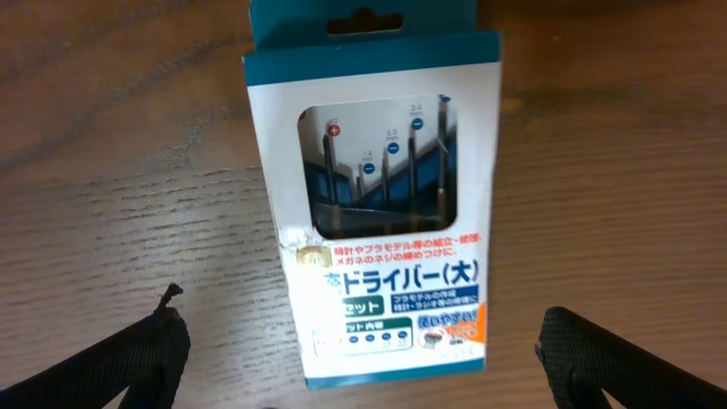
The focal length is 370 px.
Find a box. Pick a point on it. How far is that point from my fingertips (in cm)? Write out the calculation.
Where the fingertips would meet: at (359, 338), depth ~ 9.5 cm
Box: at (372, 73), depth ~ 10.8 cm
Forward = object depth - fingertip depth = 10.8 - 9.5 = 1.3 cm
Right of the fingertips ~ 0.4 cm
Down from the fingertips ~ -7.3 cm
Total distance = sqrt(forward**2 + right**2 + down**2) = sqrt(1.3**2 + 0.4**2 + (-7.3)**2) = 7.4 cm
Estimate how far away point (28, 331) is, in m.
0.159
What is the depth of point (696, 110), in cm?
14.1
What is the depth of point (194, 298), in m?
0.158
